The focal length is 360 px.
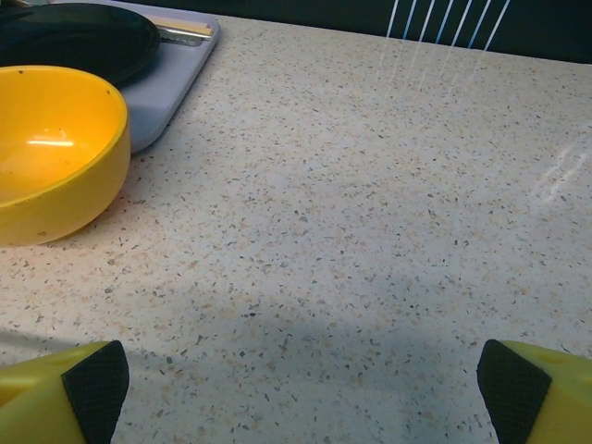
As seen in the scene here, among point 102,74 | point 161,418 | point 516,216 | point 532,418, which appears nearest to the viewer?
point 532,418

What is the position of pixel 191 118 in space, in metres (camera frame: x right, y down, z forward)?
(-0.081, -0.082, 0.278)

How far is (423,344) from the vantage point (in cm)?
17.9

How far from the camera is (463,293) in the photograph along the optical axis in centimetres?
19.9

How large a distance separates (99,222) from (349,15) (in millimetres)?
341

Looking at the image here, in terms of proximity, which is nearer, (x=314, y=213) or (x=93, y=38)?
(x=314, y=213)

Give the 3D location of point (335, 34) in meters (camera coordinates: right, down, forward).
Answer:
(0.041, -0.208, 0.392)

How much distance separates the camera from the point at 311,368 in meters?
0.17

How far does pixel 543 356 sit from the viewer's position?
0.257ft

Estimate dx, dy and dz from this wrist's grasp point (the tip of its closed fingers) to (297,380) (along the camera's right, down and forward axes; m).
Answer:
(-0.001, 0.036, 0.071)

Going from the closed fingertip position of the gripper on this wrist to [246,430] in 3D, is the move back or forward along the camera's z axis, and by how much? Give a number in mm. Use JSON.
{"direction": "forward", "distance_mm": 56}

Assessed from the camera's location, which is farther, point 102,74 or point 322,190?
point 102,74

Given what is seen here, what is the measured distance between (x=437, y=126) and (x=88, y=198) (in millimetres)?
259

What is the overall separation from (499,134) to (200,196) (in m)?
0.24

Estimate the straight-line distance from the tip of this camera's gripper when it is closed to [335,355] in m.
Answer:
0.09

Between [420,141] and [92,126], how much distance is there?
22.9 centimetres

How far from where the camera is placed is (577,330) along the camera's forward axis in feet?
0.62

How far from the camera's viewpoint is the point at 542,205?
0.25 meters

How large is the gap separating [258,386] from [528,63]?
0.43 m

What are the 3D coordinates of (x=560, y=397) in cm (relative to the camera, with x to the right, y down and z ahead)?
(4.8, 3.1, 6.6)

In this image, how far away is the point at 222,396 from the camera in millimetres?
157

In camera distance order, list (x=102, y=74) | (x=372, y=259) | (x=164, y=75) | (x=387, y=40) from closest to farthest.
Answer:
(x=372, y=259) → (x=102, y=74) → (x=164, y=75) → (x=387, y=40)

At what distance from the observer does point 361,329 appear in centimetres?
18.1

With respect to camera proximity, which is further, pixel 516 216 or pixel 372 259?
pixel 516 216

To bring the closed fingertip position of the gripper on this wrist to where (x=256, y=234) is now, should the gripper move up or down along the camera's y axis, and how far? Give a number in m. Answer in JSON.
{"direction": "up", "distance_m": 0.029}

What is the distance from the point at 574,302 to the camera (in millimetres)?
201

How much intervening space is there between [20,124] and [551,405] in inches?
10.53
